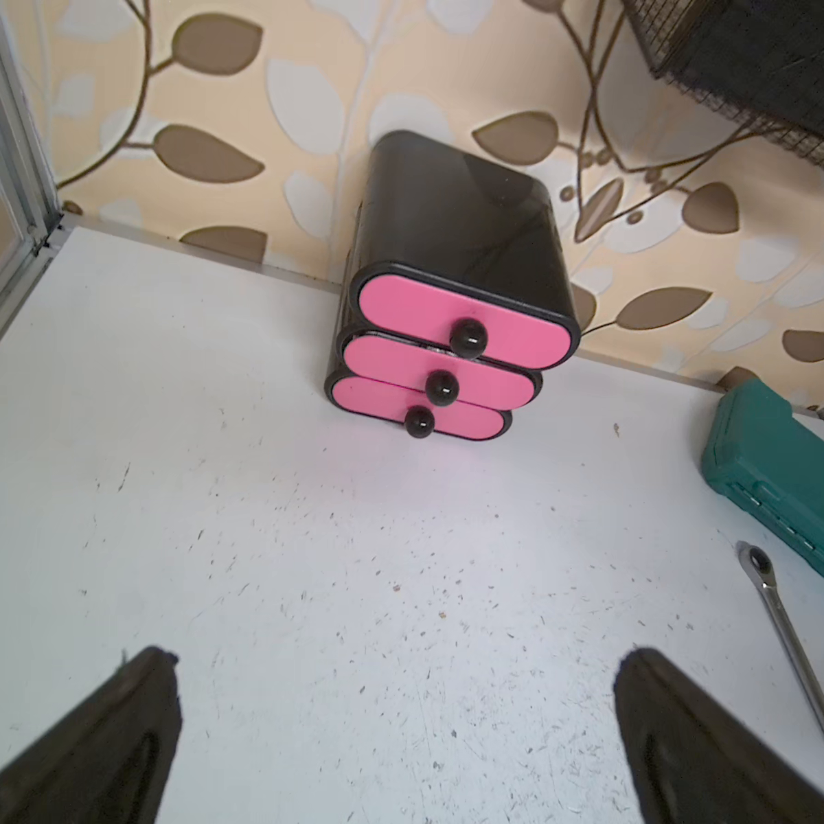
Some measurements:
Q1. How far away along the pointing direction is the round black knob seen at (442, 384) from the gripper fingertips? A rough figure will do.
A1. The round black knob seen at (442, 384): 30 cm.

Q2. L/R offset to the round black knob seen at (442, 384) from the tips? A rough figure will do.
A2. Estimate: 3 cm right.

